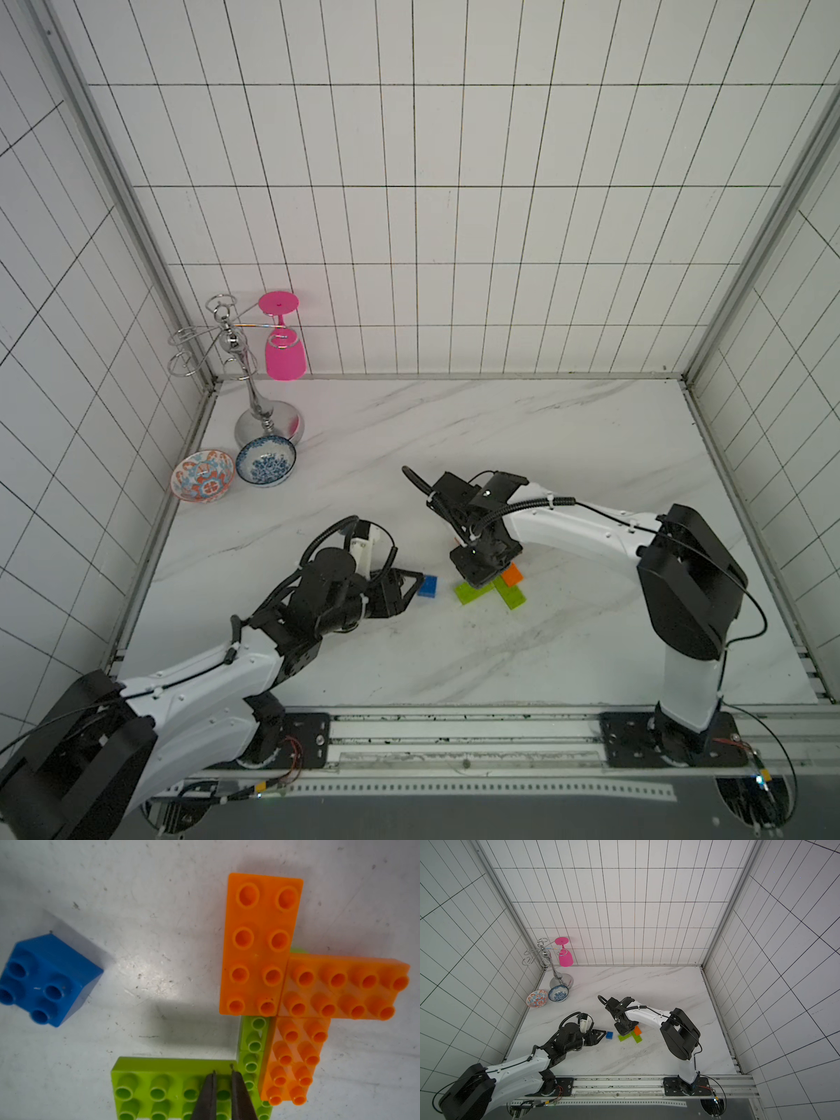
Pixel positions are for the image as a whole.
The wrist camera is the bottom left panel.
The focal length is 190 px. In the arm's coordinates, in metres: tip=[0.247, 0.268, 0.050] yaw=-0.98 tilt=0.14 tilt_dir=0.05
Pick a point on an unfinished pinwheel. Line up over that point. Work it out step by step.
Unfinished pinwheel: at (295, 989)
Spot straight below the gripper: (227, 1082)
Gap right in the picture ≈ 0.036 m
Gap up in the picture ≈ 0.042 m
Picture right, in the arm's axes = (cos(yaw), sin(yaw)) = (cos(-0.98), sin(-0.98)) = (0.557, -0.830)
Picture up, in the arm's axes = (-sin(yaw), cos(yaw)) = (0.830, 0.557)
Move = gap right * picture right + gap up * picture up = 0.036 * (0.557, -0.830) + 0.042 * (0.830, 0.557) = (0.055, -0.006) m
Target = tip + move = (0.247, 0.268) + (0.055, -0.006) = (0.302, 0.262) m
Length of the move = sqrt(0.055^2 + (-0.006)^2) = 0.055 m
Lined up before moving (within 0.02 m)? 0.055 >= 0.02, so no
